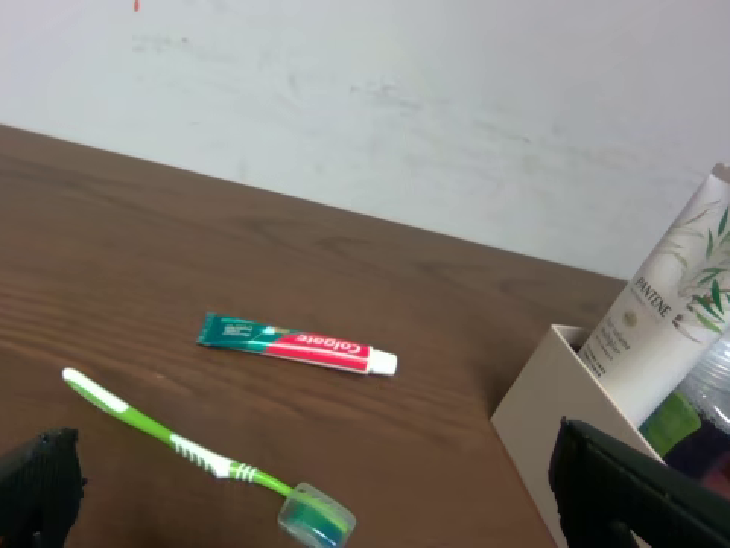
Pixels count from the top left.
If y grows downward from the top of the photo, does the toothpaste seen at (236, 334) have a bigger y than the toothbrush seen at (318, 519)? no
If a finger tracing straight across the picture must touch the toothbrush seen at (318, 519) before the soap bottle seen at (706, 423), does it start from the right or left? left
If the arm carries something sideways from the Pantene tube seen at (720, 256) to the toothbrush seen at (318, 519), which direction does it move across the picture, left or right? left
With x increasing rightward, is the step dx from the Pantene tube seen at (720, 256) to the image centre positive? no
In image coordinates where y increases downward, which object has the bigger y value: the toothbrush seen at (318, 519) or the Pantene tube seen at (720, 256)? the toothbrush
To separate the toothpaste seen at (236, 334) from the soap bottle seen at (706, 423) by inserting the gripper between them, on which side of the toothpaste seen at (236, 334) does it enter in the image, right or left? right
